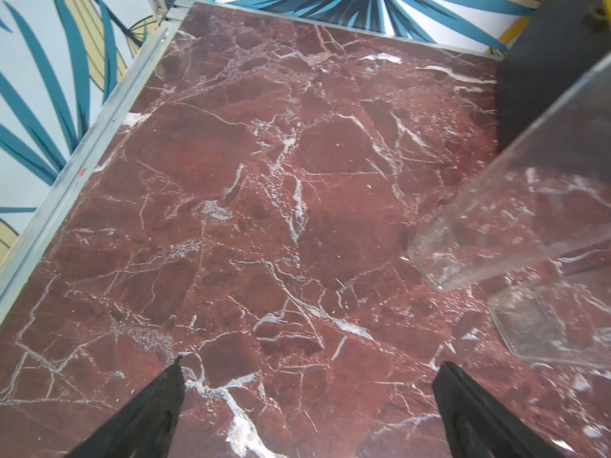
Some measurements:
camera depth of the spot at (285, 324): 22.6 cm
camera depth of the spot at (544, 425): 20.2 cm
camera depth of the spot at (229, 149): 28.9 cm
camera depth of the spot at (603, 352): 22.1 cm
